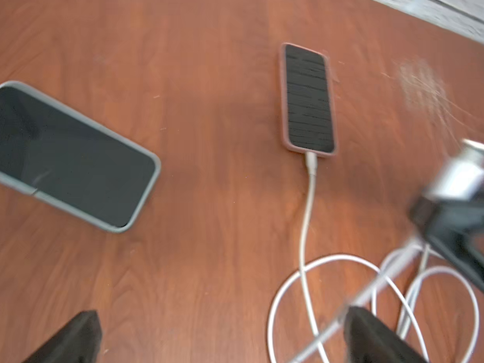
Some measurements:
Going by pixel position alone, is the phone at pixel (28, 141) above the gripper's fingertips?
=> yes
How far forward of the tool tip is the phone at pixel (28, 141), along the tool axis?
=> 14.3 cm
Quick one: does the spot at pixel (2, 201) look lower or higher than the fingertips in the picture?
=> higher
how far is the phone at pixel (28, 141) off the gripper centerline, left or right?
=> 16.3 cm to the left
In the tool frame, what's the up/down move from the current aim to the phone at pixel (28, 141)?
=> 0.8 cm up
